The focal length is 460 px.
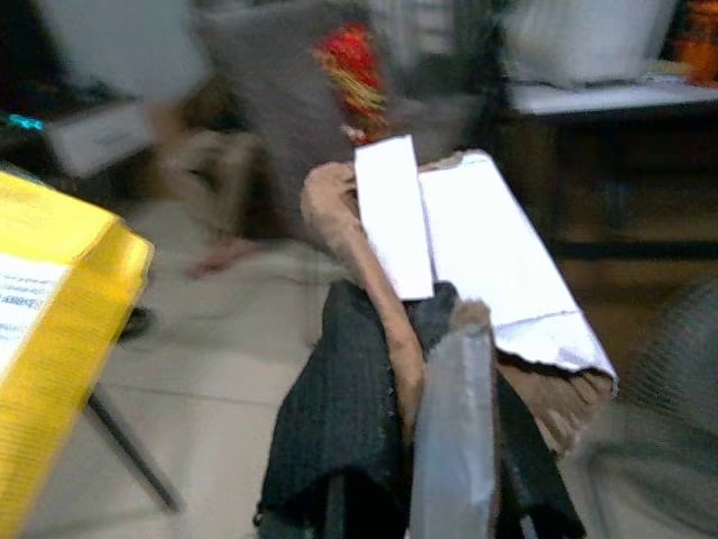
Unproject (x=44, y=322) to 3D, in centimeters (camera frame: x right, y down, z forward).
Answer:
(-13.3, 2.5, 18.9)

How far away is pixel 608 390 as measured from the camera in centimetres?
9.7

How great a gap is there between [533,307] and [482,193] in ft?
0.132

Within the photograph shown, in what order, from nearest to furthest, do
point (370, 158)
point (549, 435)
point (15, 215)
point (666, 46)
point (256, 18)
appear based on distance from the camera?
point (549, 435) < point (370, 158) < point (15, 215) < point (666, 46) < point (256, 18)

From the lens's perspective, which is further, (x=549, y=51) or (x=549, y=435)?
(x=549, y=51)

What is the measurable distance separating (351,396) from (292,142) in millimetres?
1060

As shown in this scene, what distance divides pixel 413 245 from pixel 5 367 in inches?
6.83

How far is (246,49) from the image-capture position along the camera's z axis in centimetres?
98.7

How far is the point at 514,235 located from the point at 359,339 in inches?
2.69

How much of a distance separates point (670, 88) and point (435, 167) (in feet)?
2.145

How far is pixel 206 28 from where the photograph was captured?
93.6 centimetres

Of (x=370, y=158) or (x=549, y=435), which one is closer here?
(x=549, y=435)

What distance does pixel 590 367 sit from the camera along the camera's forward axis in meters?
0.097

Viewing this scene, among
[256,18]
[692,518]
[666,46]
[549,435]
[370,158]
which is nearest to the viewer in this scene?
[549,435]

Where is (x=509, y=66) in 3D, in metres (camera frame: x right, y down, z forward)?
(0.289, -0.379, 0.867)

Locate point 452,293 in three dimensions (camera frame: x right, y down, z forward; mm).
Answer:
(20, 7, 98)

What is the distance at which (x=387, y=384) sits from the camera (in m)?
0.065

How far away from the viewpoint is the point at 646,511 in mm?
861

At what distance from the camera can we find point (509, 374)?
0.329 feet

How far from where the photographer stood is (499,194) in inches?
5.17

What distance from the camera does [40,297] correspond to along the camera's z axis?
19.3cm

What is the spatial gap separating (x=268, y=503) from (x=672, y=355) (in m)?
0.748
